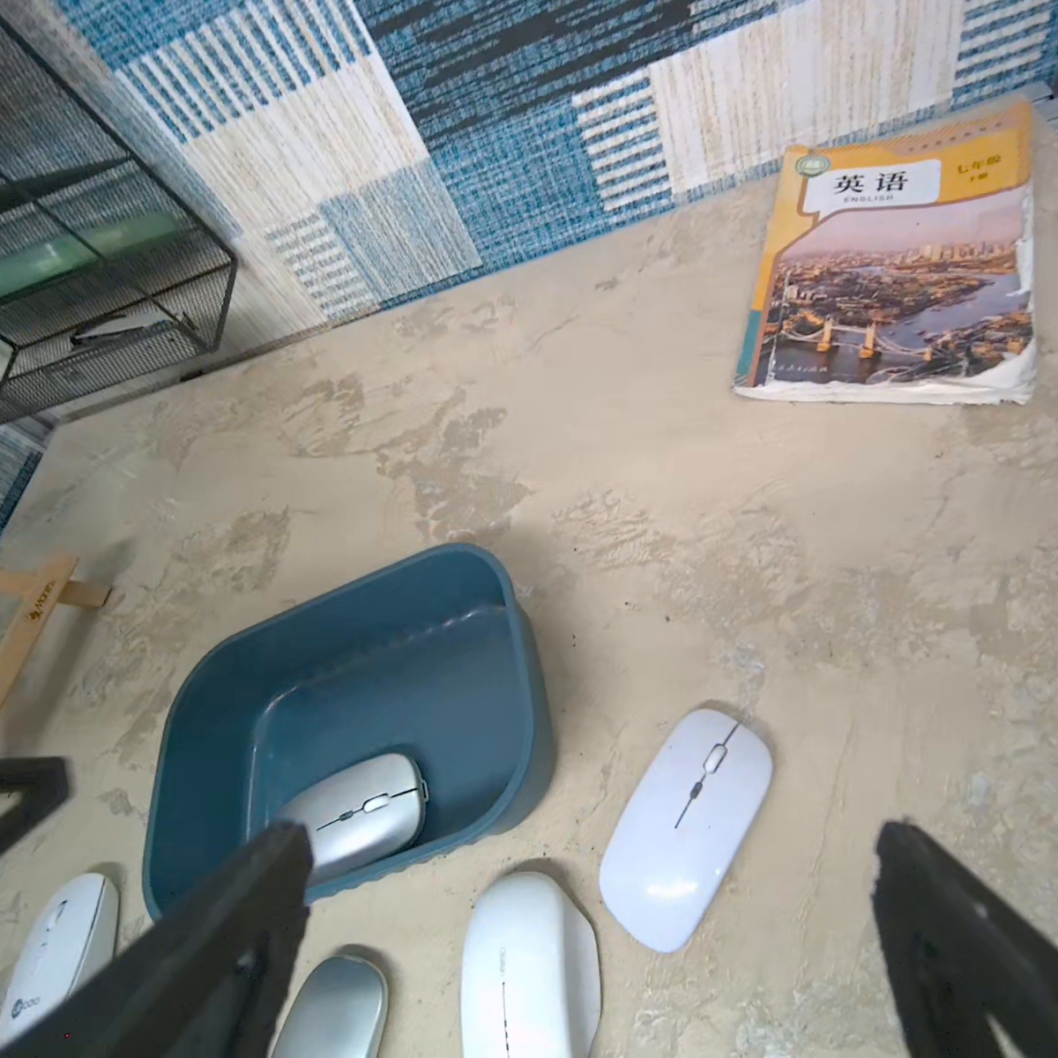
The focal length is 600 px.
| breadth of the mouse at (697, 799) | 2.3 in. |
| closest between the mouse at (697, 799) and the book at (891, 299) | The mouse. |
